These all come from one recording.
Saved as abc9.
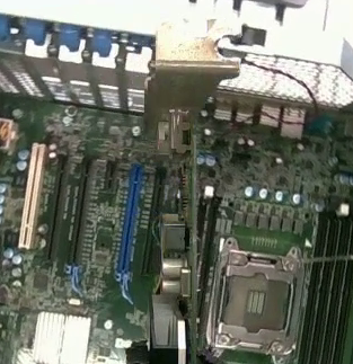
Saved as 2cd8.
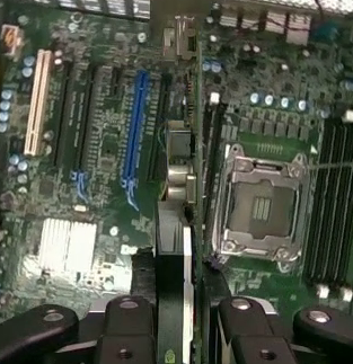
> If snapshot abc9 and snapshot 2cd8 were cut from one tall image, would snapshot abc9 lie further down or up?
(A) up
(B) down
(A) up
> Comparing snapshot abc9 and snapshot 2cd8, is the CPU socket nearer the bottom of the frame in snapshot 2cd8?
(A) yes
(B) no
(B) no
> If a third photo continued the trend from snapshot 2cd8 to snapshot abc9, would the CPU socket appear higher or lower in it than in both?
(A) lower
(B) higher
(A) lower
